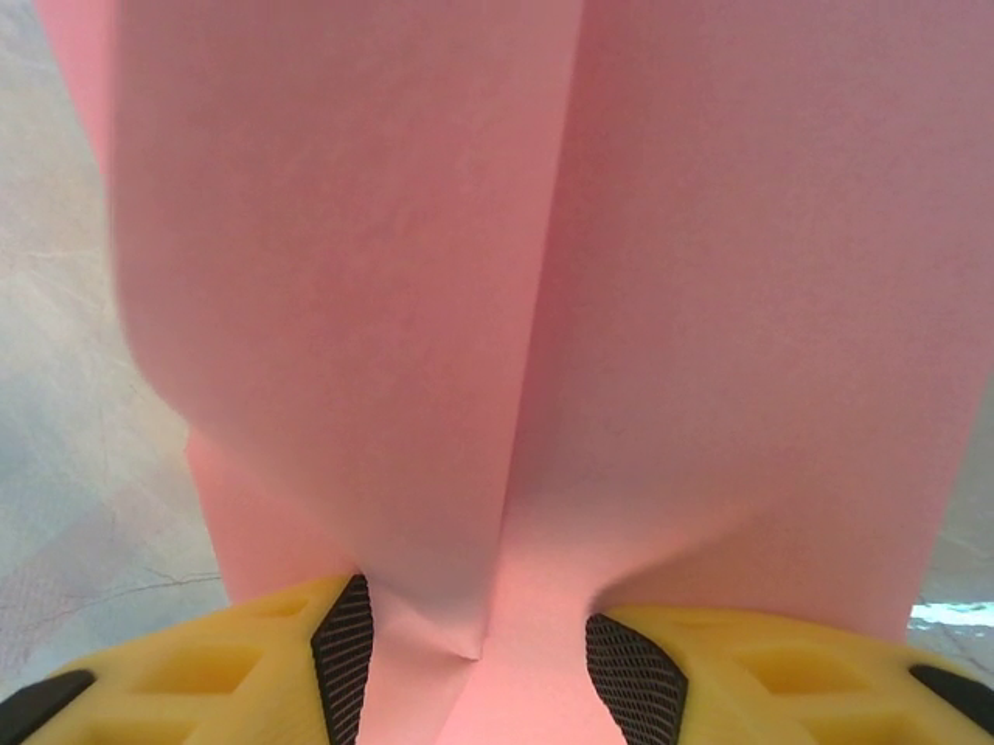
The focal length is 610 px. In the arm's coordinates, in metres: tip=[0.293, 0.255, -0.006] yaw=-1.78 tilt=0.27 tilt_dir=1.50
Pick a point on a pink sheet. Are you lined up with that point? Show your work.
Pink sheet: pixel (544, 311)
Going straight down, the gripper lands at: (499, 604)
Gap right in the image ≈ 0.007 m
Gap up in the image ≈ 0.050 m
Image right, in the arm's axes = (cos(yaw), sin(yaw)) = (cos(-1.78), sin(-1.78)) = (-0.208, -0.978)
Image up, in the arm's axes = (-sin(yaw), cos(yaw)) = (0.978, -0.208)
Move = gap right · image right + gap up · image up = 0.007 · (-0.208, -0.978) + 0.050 · (0.978, -0.208) = (0.047, -0.017) m
New position = tip + move = (0.293, 0.255) + (0.047, -0.017) = (0.340, 0.238) m
Distance to move = √(0.047² + (-0.017)²) = 0.050 m
Lined up (within 0.02 m)? 0.050 ≥ 0.02, so no
